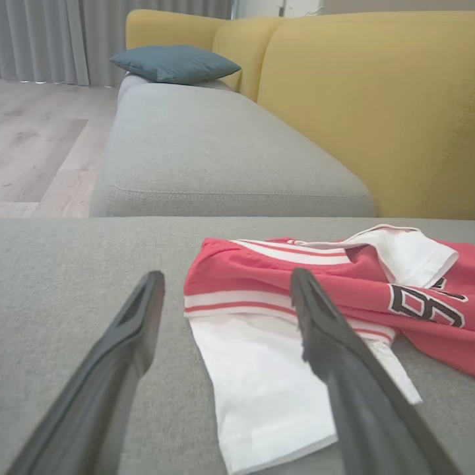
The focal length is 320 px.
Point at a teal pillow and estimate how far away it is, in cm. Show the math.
Pixel: (180, 63)
Edges: (116, 64), (237, 64)
Size in pixels = 237 − 116 = 121 px
Actual size ≈ 60.0 cm
Depth = focal length × actual size / size in pixels = 320 × 60.0 / 121 = 158.7 cm
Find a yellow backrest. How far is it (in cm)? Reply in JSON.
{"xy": [438, 96], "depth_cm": 55.8}
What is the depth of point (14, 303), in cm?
24.2
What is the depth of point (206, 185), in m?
0.56
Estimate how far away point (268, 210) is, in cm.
58.3
